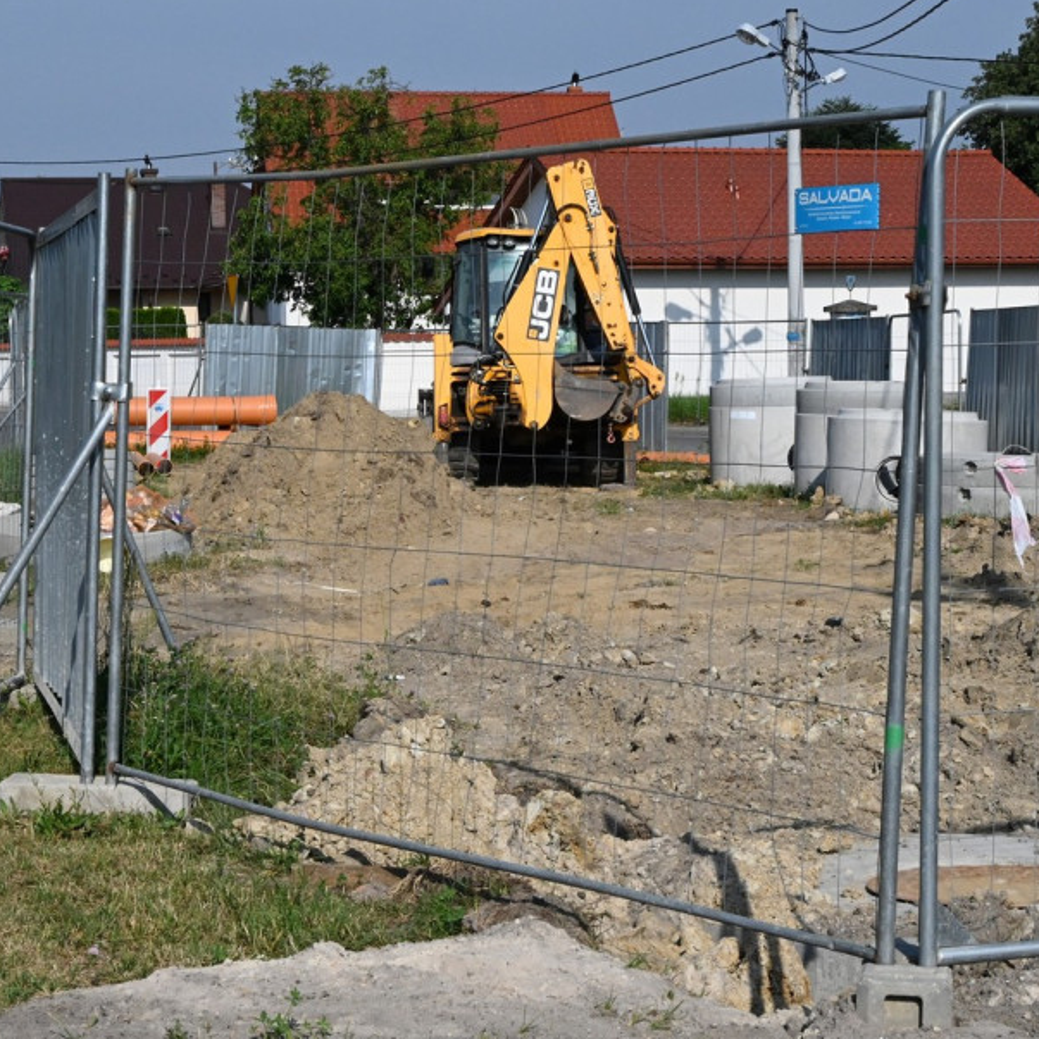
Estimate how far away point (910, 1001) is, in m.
3.73
